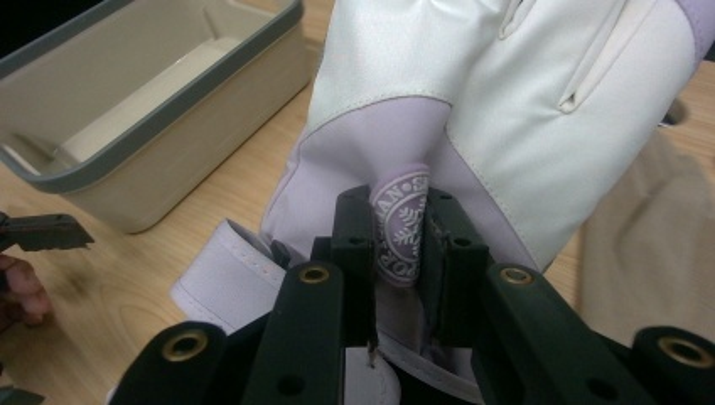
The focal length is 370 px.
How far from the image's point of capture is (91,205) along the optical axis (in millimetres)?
261

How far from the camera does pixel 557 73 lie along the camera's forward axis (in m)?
0.095

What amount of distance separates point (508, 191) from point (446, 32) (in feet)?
0.149

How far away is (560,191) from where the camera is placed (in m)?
0.102

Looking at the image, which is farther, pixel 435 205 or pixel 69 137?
pixel 69 137

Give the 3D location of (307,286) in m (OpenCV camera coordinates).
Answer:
(-0.009, 0.015, 0.065)

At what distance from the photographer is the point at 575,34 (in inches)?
3.64

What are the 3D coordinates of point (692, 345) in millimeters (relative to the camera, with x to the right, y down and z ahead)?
(50, 21, 54)

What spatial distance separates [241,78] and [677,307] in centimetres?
35.3

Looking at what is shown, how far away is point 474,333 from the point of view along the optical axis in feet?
0.255

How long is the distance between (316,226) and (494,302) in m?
0.058

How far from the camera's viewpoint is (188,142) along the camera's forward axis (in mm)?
294

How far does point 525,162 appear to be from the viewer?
0.100 meters

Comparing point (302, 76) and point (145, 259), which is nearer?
point (145, 259)

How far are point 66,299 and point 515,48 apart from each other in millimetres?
344

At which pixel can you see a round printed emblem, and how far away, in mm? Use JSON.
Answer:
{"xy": [405, 228], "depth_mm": 90}

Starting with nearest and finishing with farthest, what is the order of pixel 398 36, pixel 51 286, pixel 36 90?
pixel 398 36 < pixel 51 286 < pixel 36 90

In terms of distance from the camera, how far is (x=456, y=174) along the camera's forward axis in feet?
0.332
